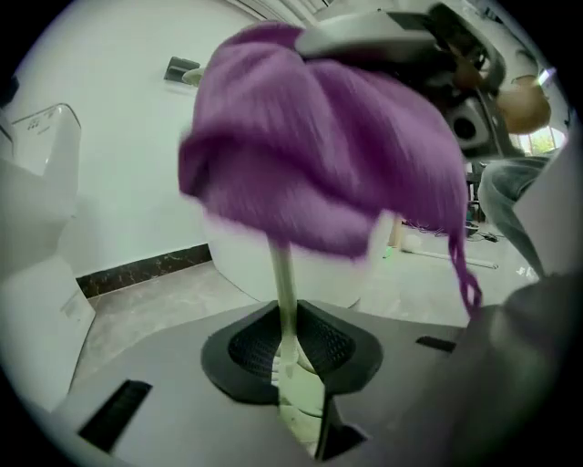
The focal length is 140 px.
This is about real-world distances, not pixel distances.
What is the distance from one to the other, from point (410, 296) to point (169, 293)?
748mm

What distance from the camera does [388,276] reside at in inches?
15.69

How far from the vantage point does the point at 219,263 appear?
48.6 centimetres

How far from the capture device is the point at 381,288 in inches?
13.53

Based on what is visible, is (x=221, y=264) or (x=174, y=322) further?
(x=221, y=264)

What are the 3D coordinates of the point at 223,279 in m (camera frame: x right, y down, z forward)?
(-0.248, 0.171, 0.478)

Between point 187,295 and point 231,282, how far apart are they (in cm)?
15.7

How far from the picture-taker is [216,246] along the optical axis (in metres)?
0.459

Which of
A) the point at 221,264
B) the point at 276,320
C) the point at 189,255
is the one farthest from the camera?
the point at 189,255

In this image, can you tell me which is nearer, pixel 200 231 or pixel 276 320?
pixel 276 320

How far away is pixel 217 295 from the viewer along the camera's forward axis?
14.94 inches

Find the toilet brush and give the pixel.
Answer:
[284, 293]

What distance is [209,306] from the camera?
323mm

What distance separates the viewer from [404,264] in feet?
1.527

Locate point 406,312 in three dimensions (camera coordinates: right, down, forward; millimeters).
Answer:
(271, 180, 234)

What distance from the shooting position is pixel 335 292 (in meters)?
0.250

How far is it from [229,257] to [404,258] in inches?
28.66

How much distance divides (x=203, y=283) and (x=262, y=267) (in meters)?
0.322
